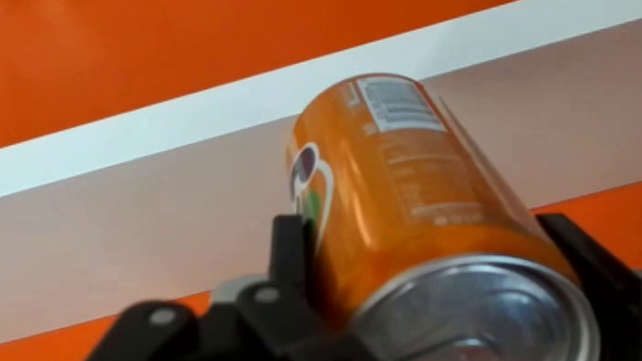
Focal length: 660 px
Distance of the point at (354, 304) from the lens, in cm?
13.0cm.
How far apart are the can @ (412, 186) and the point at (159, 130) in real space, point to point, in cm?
18.0cm.
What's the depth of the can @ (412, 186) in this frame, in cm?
14.5cm.
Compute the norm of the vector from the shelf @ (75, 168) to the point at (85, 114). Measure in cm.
31.6cm.
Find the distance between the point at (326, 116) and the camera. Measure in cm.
18.6cm.
